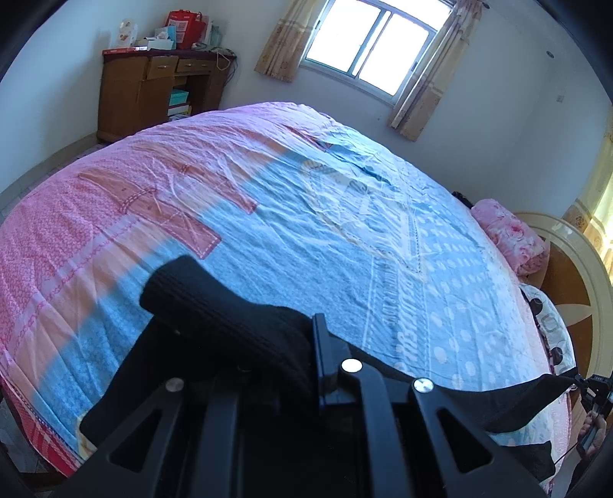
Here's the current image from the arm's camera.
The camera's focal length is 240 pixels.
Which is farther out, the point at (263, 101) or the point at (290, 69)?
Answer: The point at (263, 101)
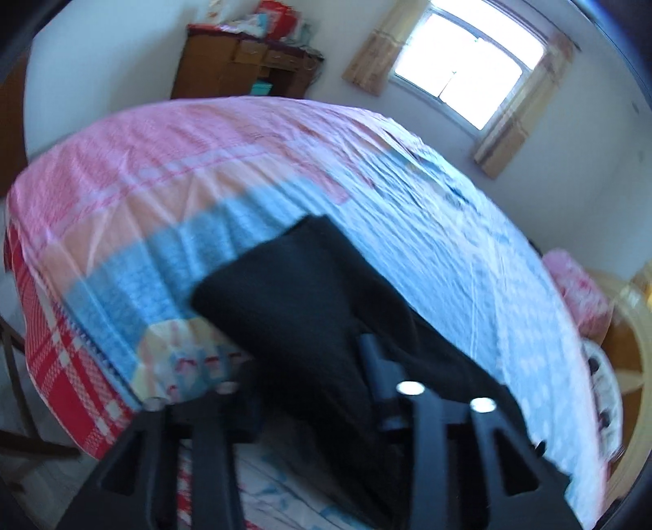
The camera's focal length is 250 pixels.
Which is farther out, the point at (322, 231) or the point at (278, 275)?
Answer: The point at (322, 231)
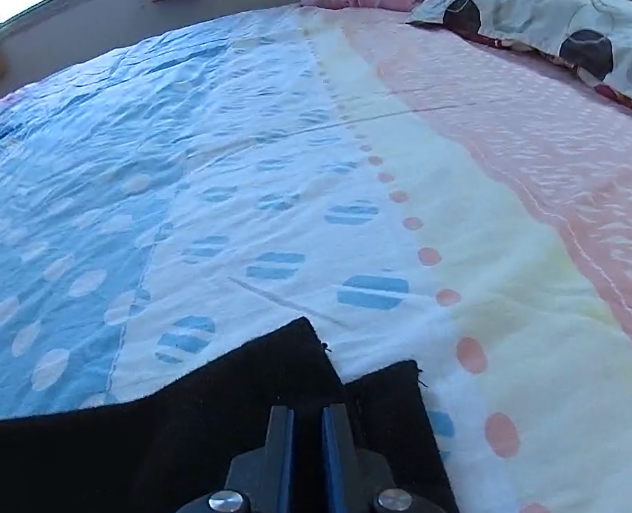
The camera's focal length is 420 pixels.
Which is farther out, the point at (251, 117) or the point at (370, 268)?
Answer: The point at (251, 117)
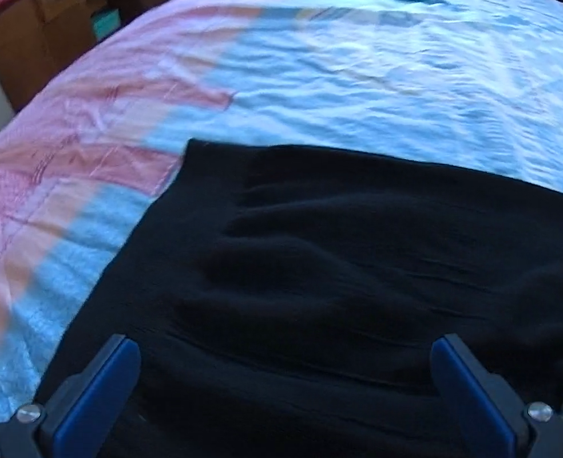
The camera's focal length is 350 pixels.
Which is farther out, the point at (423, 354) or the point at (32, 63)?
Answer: The point at (32, 63)
